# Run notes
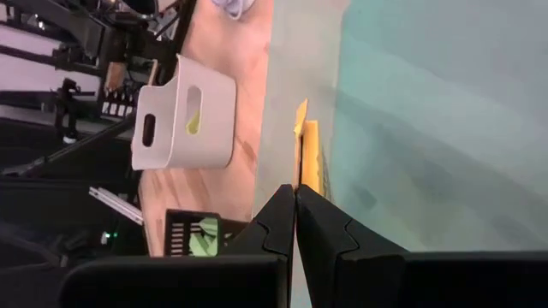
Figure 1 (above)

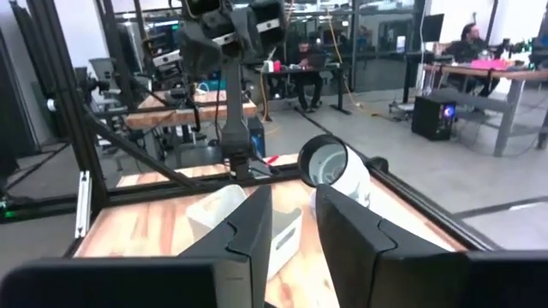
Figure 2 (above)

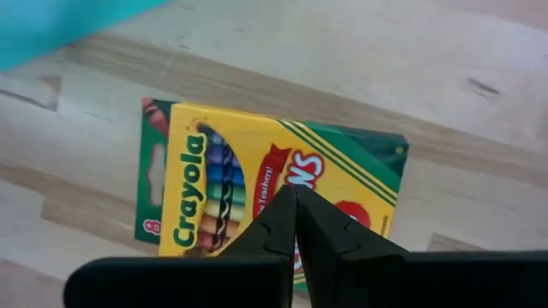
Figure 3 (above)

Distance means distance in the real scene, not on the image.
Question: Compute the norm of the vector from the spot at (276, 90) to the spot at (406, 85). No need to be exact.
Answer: 54 millimeters

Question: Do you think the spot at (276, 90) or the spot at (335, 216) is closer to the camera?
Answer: The spot at (335, 216)

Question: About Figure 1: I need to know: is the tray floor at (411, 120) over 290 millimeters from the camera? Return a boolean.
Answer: False

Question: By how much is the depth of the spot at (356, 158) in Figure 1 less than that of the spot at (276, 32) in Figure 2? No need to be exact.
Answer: 161 millimeters

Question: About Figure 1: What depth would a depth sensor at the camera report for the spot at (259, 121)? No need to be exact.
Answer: 324 millimeters

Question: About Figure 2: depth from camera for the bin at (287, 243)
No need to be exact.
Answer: 478 millimeters

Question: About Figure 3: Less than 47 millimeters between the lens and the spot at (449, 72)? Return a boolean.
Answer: False

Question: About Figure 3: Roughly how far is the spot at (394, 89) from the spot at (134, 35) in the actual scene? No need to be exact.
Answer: 118 millimeters

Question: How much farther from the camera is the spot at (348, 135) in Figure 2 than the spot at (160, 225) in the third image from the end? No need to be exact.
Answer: 3007 millimeters

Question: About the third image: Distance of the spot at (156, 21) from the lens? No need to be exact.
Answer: 125 millimeters

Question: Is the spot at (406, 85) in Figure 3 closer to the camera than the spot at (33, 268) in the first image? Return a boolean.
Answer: True

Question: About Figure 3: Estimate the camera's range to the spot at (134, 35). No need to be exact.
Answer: 128 millimeters

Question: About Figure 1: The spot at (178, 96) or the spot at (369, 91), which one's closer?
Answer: The spot at (369, 91)

